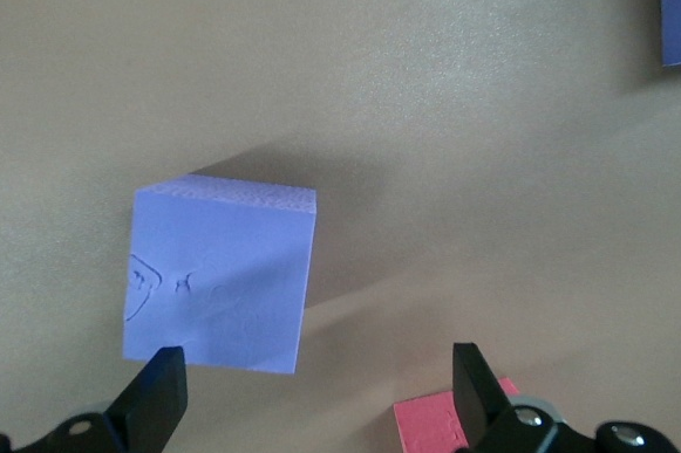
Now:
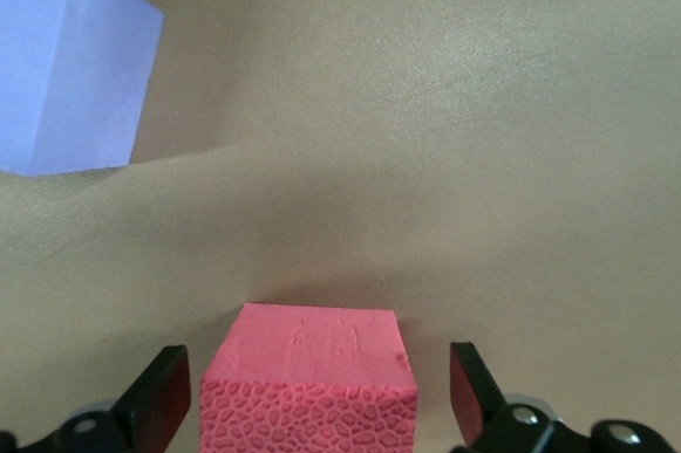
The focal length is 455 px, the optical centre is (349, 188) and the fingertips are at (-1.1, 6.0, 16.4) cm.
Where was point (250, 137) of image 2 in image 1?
[384, 275]
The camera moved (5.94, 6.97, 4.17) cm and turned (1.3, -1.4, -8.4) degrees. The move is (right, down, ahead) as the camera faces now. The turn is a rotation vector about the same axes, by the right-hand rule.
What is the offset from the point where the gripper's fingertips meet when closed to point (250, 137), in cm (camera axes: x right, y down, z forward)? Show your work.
Match in image 1: (384, 275)
Lens distortion: small
Without the rotation = (384, 275) rotated by (-1.3, 1.4, 8.4) degrees = (381, 291)
Shift in y = 291 - 137 = 154 px
Pixels from centre = 291 - 188 = 103 px
Depth = (focal length · move down - pixels from centre · move ahead) / shift = (455 · 6.97 - 103 · 4.17) / 154 = (3171.35 - 429.51) / 154 = 2741.84 / 154 = 17.8 cm
Right of the camera = (x - centre x) · depth / focal length = (250 - 349) · 17.8 / 455 = -3.9 cm
Down from the camera = (y - centre y) · depth / focal length = (137 - 188) · 17.8 / 455 = -2.0 cm
Offset = (right, down, depth) - fingertips = (-3.9, -2.0, 17.8) - (-1.1, 6.0, 16.4) = (-2.8, -8.0, 1.4) cm
Between the fingers? no
